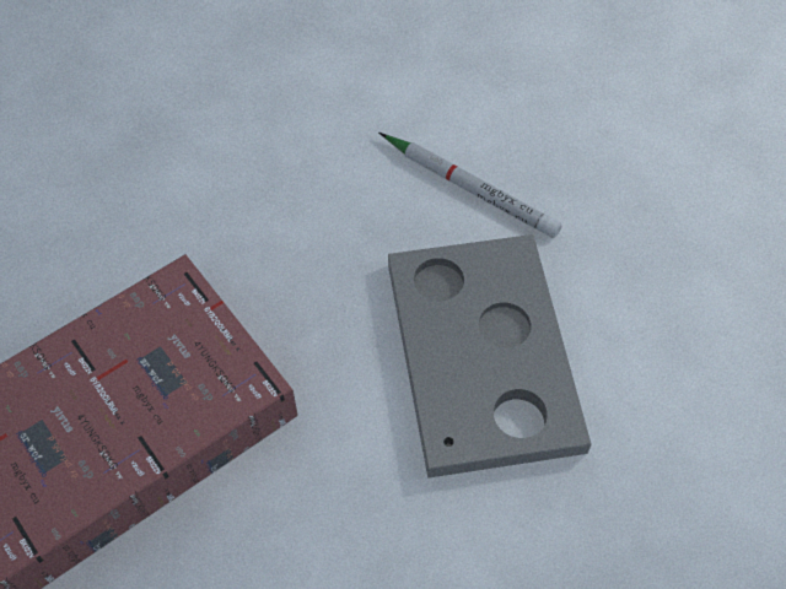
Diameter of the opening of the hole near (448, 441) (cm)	0.5
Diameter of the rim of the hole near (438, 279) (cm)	2.8
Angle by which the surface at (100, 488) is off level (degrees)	0
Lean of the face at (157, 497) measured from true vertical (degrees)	0
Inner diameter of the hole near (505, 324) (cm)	2.8
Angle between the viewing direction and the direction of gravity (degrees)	31
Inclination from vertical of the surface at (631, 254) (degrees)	90
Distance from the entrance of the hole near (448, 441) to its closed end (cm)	0.9
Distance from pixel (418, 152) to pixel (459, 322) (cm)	12.0
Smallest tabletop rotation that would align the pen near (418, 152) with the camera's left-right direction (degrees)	35
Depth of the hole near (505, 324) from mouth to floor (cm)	0.5
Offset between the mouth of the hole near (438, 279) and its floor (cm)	0.7
